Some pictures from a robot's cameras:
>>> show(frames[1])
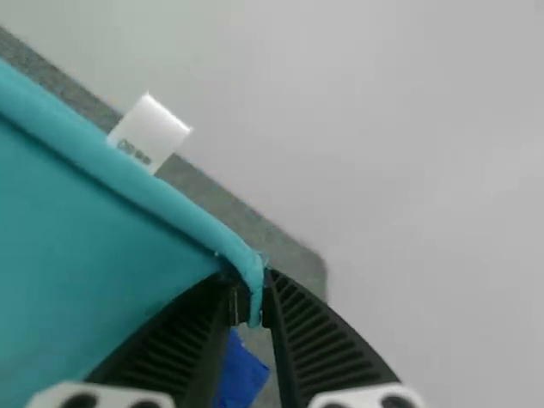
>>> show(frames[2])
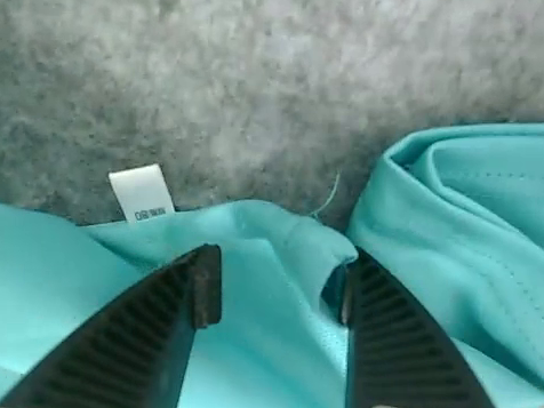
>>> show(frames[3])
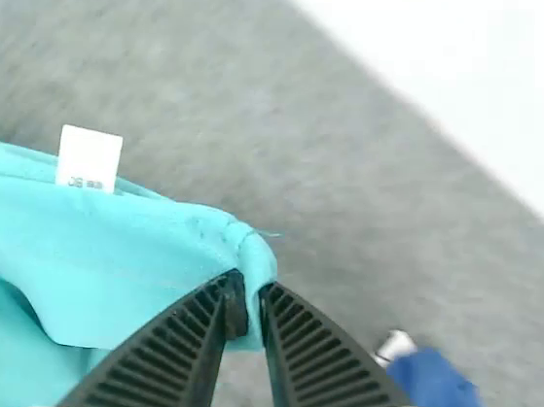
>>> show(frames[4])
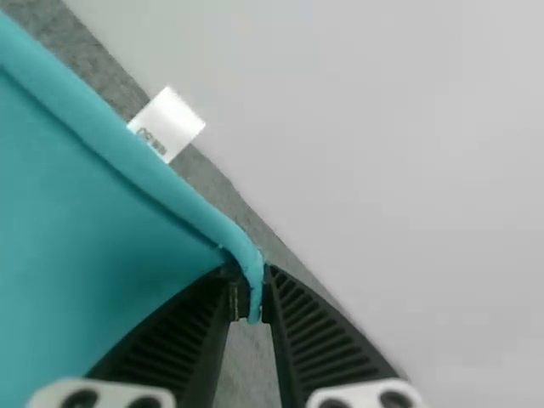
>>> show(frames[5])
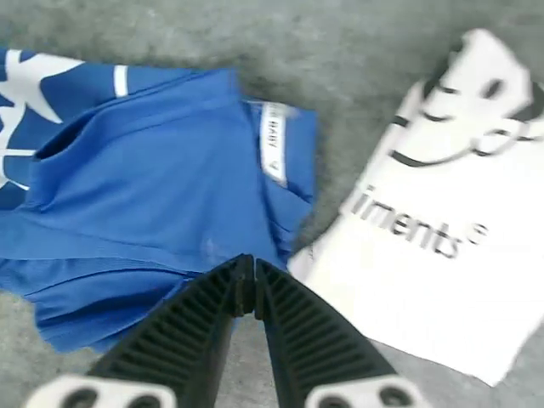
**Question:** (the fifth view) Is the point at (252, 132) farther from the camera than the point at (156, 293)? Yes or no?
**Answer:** no

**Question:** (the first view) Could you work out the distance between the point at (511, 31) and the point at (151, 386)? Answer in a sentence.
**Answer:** Taking depth into account, the point at (511, 31) and the point at (151, 386) are 51.6 cm apart.

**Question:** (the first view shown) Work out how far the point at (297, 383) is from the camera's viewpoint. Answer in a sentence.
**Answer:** The point at (297, 383) appears at a camera distance of 8.1 cm.

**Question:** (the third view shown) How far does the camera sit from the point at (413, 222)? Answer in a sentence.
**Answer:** The camera sees the point at (413, 222) at a depth of 43.3 cm.

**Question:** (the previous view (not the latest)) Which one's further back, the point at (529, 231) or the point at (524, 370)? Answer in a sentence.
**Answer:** Of the point at (529, 231) and the point at (524, 370), the more remote from the camera is the point at (524, 370).

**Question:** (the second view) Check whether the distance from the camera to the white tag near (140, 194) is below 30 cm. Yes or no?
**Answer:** yes

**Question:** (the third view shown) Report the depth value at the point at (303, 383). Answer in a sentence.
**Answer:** Along the camera's viewing axis, the point at (303, 383) is 8.8 cm out.

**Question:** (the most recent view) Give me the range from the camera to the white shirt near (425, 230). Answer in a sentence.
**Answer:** The range from the camera to the white shirt near (425, 230) is 21.6 cm.

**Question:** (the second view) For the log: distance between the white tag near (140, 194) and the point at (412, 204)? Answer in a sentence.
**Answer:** Measured in 3D, the distance from the white tag near (140, 194) to the point at (412, 204) is 6.9 cm.

